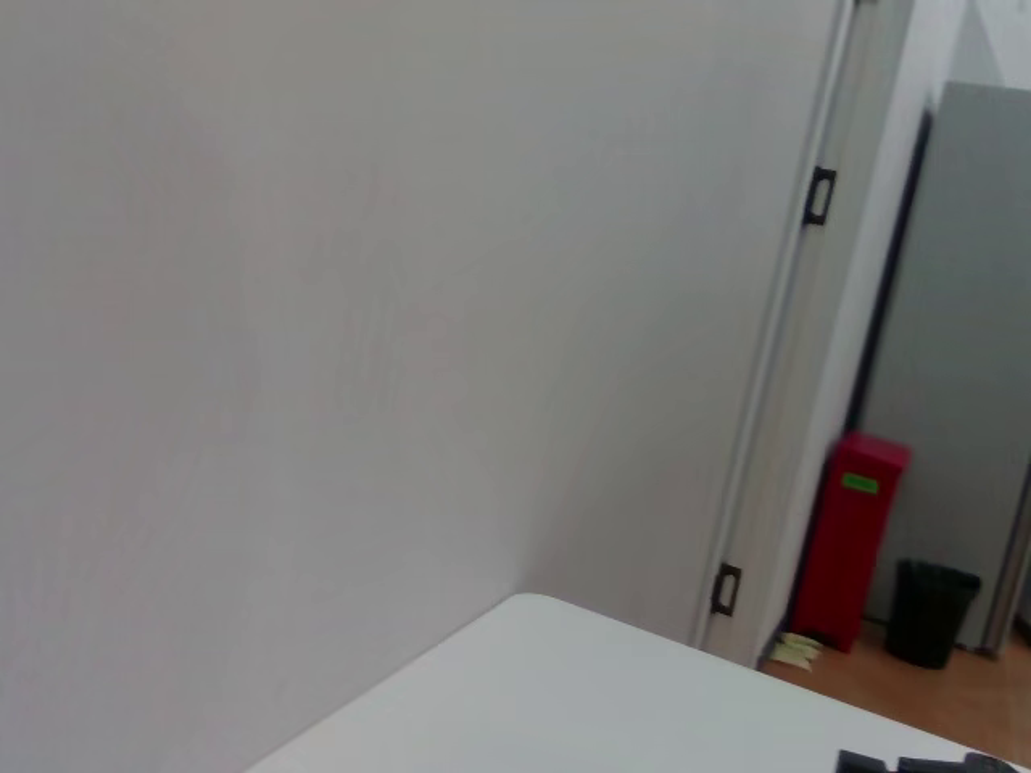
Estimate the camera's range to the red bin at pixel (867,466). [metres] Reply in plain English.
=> Approximately 2.51m.
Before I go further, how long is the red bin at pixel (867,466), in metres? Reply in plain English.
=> Looks like 0.55m.
